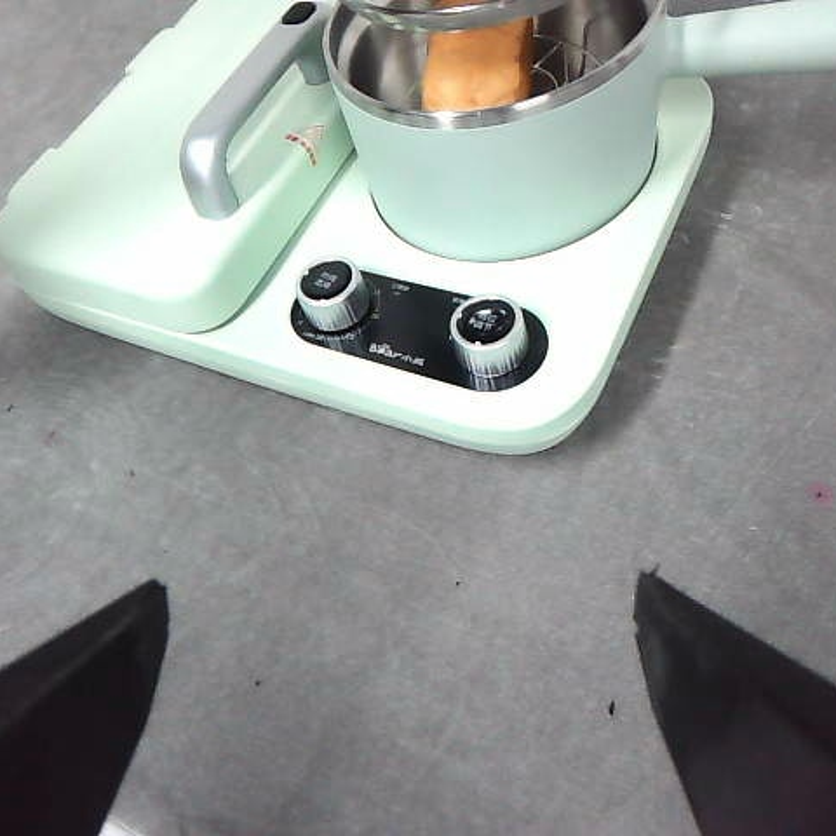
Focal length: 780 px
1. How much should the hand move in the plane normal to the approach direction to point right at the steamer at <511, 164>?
right: 47 mm, up: 50 mm
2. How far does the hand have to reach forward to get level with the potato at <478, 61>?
278 mm
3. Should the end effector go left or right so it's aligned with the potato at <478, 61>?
right
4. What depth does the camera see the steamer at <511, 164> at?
339 mm
